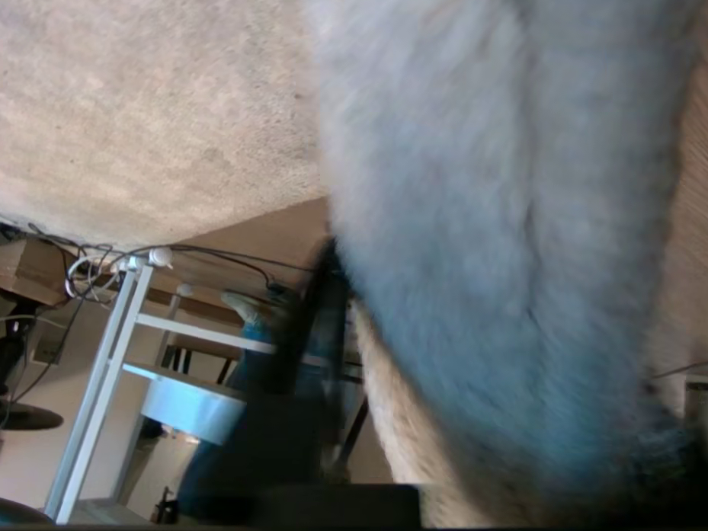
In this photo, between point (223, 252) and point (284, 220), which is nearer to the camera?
point (284, 220)

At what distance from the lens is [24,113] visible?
0.501 meters

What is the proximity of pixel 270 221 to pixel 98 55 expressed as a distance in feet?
1.083

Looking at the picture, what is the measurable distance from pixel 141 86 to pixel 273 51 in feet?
0.451

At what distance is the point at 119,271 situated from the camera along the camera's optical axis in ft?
4.634

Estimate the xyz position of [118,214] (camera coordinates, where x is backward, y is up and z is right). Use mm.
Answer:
(-849, 83, -380)

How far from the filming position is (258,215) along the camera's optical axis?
0.654m

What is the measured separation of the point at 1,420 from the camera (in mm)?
1558

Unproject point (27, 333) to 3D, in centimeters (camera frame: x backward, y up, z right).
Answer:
(-163.9, -21.2, -101.1)

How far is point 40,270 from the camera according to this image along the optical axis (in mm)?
1363

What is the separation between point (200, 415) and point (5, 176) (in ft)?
2.569

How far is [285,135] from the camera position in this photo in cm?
40.9

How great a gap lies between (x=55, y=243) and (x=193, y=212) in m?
0.848

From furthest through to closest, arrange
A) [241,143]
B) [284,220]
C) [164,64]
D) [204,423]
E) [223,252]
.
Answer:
[204,423] > [223,252] > [284,220] > [241,143] > [164,64]

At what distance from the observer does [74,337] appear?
1716 millimetres

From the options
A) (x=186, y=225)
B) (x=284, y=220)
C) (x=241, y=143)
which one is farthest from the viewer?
(x=186, y=225)

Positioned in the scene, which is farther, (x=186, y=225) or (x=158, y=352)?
(x=158, y=352)

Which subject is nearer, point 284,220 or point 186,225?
point 284,220

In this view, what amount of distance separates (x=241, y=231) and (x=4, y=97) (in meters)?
0.346

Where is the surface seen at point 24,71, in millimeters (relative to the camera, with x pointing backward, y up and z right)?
(-410, 150, -253)

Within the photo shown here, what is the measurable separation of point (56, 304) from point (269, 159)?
1.281 m

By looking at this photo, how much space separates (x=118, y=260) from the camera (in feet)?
4.437

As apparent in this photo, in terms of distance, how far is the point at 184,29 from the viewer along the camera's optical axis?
1.004 ft
